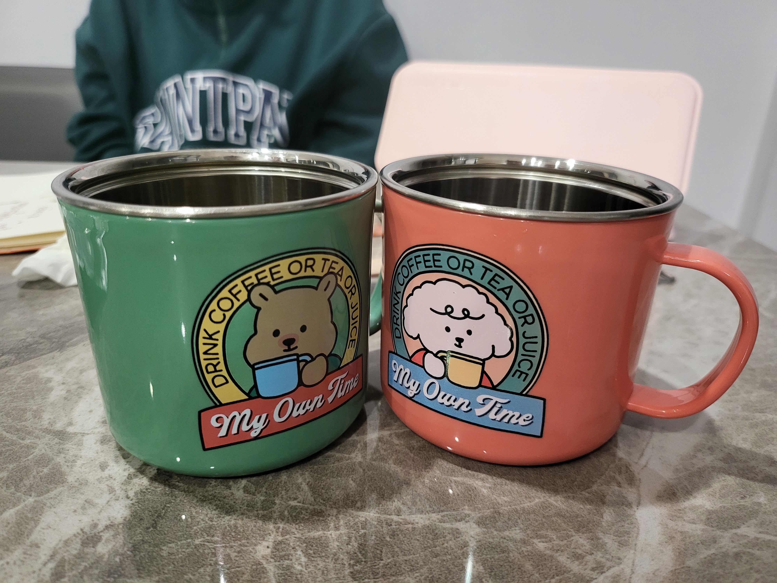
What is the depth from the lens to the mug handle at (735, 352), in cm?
15.7
